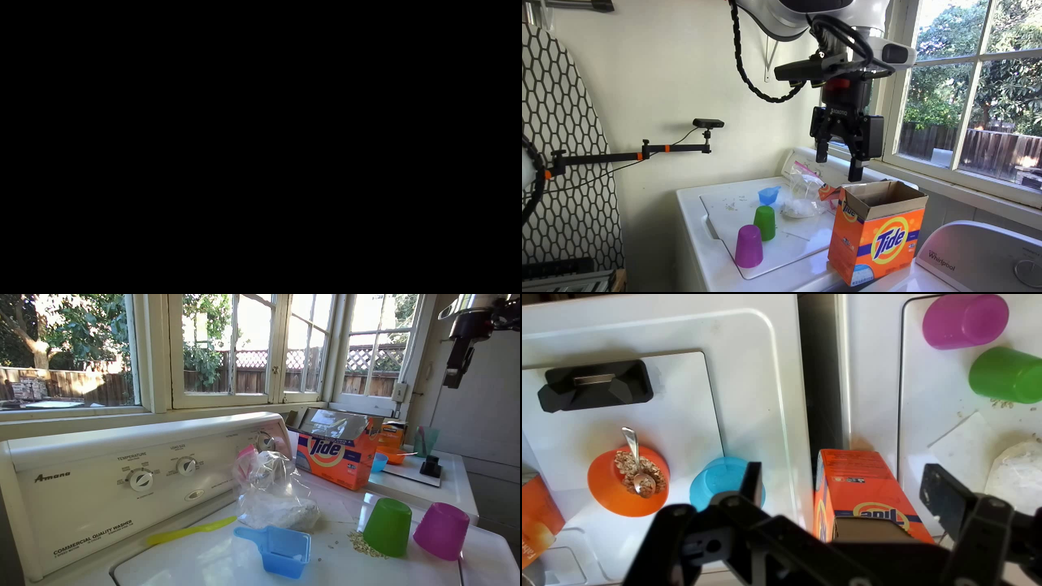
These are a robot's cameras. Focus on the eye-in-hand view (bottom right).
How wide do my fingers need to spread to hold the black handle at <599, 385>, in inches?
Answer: The width of the black handle at <599, 385> is 2.5 inches.
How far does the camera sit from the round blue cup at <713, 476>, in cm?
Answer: From where the picture was taken, the round blue cup at <713, 476> is about 51.1 centimeters away.
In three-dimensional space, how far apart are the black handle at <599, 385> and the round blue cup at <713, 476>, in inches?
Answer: Measured point to point, the black handle at <599, 385> and the round blue cup at <713, 476> are 8.6 inches apart.
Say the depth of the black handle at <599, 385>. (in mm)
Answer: The black handle at <599, 385> lies at roughly 431 millimeters from the camera.
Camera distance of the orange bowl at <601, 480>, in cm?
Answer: Relative to the camera, the orange bowl at <601, 480> sits at a depth of 47.1 centimeters.
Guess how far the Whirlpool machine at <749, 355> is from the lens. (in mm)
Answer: In this image, the depth of the Whirlpool machine at <749, 355> is roughly 439 millimeters.
